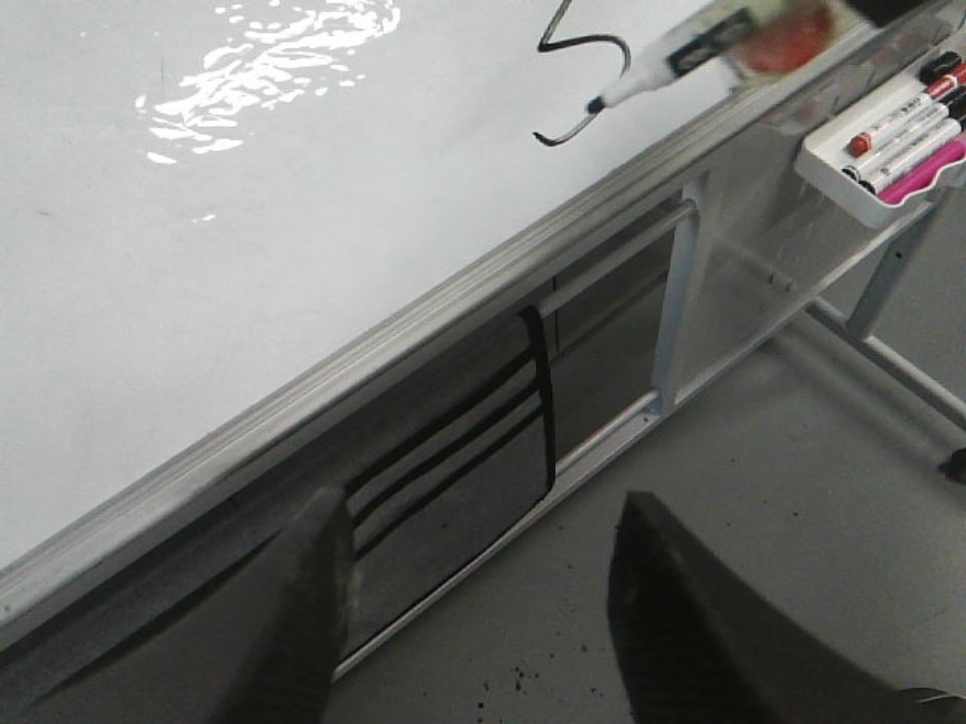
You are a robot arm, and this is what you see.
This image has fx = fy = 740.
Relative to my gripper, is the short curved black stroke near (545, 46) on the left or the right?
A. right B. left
A. right
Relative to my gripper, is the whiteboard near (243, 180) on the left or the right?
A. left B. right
A. left
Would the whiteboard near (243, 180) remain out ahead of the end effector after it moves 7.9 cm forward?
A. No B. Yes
B. Yes
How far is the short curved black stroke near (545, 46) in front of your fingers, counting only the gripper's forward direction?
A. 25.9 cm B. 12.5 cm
A. 25.9 cm
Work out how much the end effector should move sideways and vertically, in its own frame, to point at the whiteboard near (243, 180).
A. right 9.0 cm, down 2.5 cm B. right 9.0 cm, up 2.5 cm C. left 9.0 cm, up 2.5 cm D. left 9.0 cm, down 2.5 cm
C. left 9.0 cm, up 2.5 cm
